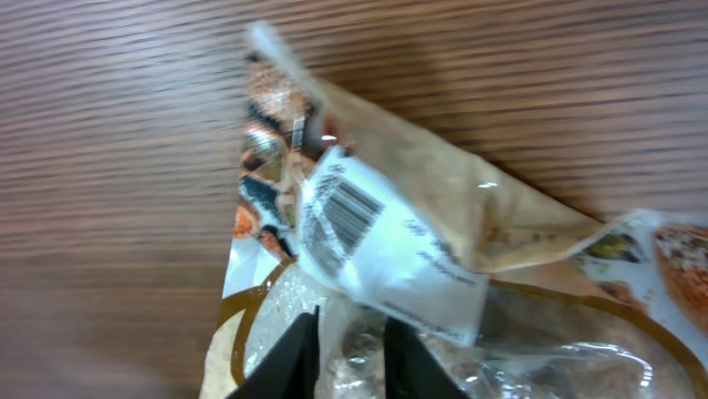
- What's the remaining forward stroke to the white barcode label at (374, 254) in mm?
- 5 mm
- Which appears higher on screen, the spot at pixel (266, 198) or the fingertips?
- the spot at pixel (266, 198)
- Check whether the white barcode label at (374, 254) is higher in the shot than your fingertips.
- yes
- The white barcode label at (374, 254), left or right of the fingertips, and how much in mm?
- right 6 mm
